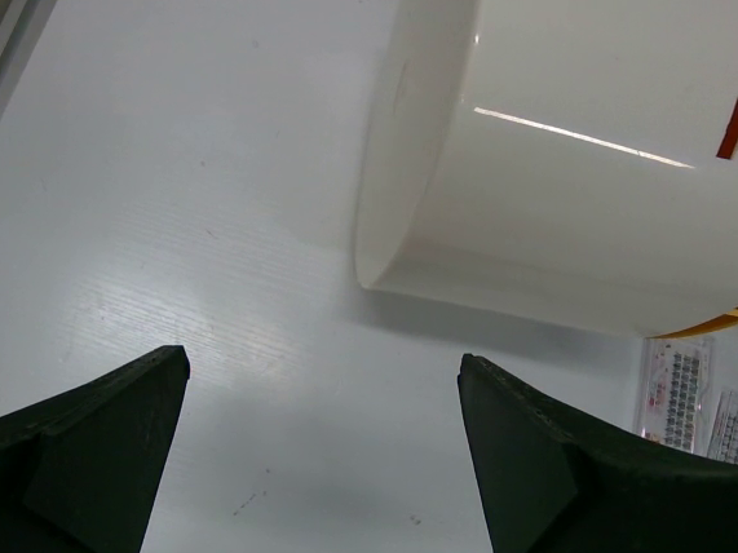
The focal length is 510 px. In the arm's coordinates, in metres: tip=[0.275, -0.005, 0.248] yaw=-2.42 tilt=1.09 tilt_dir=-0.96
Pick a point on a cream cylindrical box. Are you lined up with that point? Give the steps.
Cream cylindrical box: pixel (547, 159)
Going straight down, the gripper lands at: (270, 389)
Gap right in the image ≈ 0.088 m
Gap up in the image ≈ 0.079 m
Image right, in the arm's axes = (cos(yaw), sin(yaw)) = (cos(-2.42), sin(-2.42)) = (-0.751, -0.661)
Image up, in the arm's axes = (-sin(yaw), cos(yaw)) = (0.661, -0.751)
Move = gap right × image right + gap up × image up = 0.088 × (-0.751, -0.661) + 0.079 × (0.661, -0.751) = (-0.014, -0.117) m
New position = tip + move = (0.275, -0.005) + (-0.014, -0.117) = (0.261, -0.122) m
Distance to move = √((-0.014)² + (-0.117)²) = 0.118 m
Lined up (within 0.02 m)? 0.118 ≥ 0.02, so no
